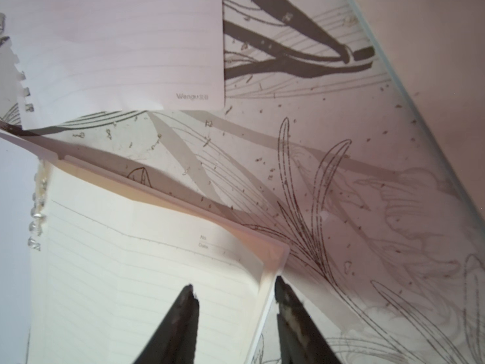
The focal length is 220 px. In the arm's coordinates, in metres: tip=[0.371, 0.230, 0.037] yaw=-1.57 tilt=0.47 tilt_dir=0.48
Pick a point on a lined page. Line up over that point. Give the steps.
Lined page: pixel (118, 45)
Spot straight below the gripper: (248, 270)
Offset right in the image ≈ -0.076 m
Offset up in the image ≈ 0.118 m
Image right, in the arm's axes = (cos(yaw), sin(yaw)) = (cos(-1.57), sin(-1.57)) = (0.001, -1.000)
Image up, in the arm's axes = (-sin(yaw), cos(yaw)) = (1.000, 0.001)
Move = offset right * image right + offset up * image up = -0.076 * (0.001, -1.000) + 0.118 * (1.000, 0.001) = (0.118, 0.076) m
Goal = tip + move = (0.371, 0.230) + (0.118, 0.076) = (0.489, 0.306) m
Length of the move = sqrt(0.118^2 + 0.076^2) = 0.140 m
Lined up to begin with (within 0.02 m)? 0.140 >= 0.02, so no
